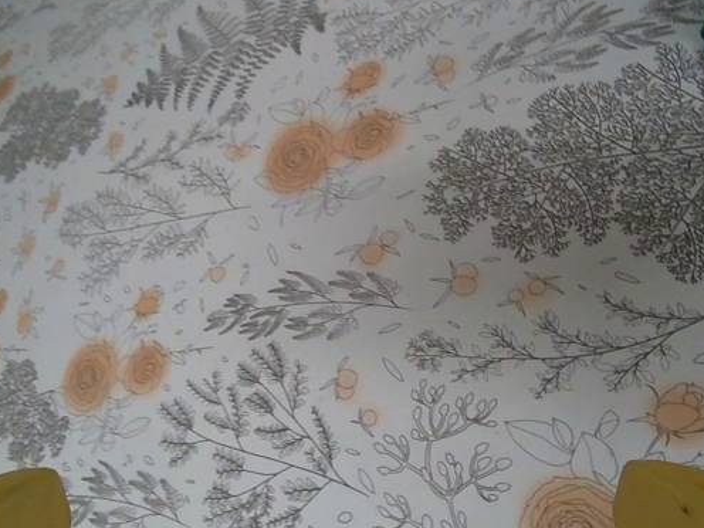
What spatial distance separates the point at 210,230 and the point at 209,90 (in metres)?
0.10

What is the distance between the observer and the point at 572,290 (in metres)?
0.22

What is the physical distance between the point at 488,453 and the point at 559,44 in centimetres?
18.9

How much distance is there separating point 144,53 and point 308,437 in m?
0.31

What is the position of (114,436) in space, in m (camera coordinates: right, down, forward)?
(-0.126, 0.092, 0.287)

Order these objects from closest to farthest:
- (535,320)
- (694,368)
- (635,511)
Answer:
1. (635,511)
2. (694,368)
3. (535,320)

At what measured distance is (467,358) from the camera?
22.9 cm

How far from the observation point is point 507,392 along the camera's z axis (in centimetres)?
21.8

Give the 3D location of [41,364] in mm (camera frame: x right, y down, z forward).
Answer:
(-189, 61, 329)

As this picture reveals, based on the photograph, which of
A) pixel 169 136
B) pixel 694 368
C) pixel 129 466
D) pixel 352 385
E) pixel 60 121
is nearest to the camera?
pixel 694 368

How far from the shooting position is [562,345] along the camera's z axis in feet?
0.71

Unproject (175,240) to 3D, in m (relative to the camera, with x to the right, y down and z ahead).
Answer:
(-0.103, -0.014, 0.320)

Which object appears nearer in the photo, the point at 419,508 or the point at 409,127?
the point at 419,508

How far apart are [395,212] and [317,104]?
89mm

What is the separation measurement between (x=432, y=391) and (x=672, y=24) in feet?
0.62

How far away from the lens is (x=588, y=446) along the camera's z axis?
0.20 metres

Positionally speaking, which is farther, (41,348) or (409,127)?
(41,348)

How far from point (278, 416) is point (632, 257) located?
164 mm

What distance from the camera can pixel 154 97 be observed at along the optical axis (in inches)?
14.85

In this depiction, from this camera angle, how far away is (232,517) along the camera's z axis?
0.800 feet

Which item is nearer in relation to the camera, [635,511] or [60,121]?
[635,511]

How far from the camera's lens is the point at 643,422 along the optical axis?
196mm

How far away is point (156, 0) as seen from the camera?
16.51 inches
